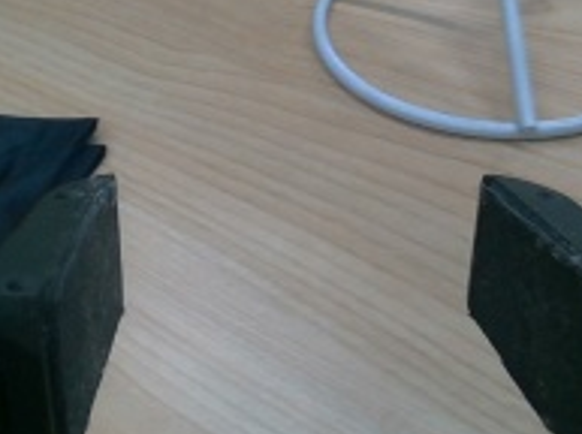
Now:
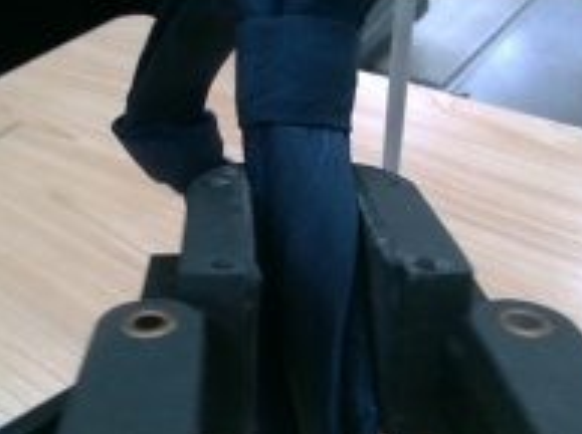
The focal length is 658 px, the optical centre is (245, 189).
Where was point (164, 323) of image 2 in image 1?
on the gripper
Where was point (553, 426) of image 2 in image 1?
on the gripper
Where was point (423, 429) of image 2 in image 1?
on the gripper
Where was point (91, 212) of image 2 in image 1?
out of view
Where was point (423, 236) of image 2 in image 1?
on the gripper
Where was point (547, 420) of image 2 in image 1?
on the gripper
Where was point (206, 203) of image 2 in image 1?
on the gripper
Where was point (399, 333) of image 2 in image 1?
on the gripper
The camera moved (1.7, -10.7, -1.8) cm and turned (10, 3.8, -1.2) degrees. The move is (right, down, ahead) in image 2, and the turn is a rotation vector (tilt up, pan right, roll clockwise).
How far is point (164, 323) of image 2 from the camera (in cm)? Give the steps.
Same point in image 1: it moves with the camera, so can't triangulate
Depth by eye ≈ 7.0 cm
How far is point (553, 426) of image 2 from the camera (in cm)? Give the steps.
Same point in image 1: it moves with the camera, so can't triangulate
Depth by eye ≈ 5.5 cm
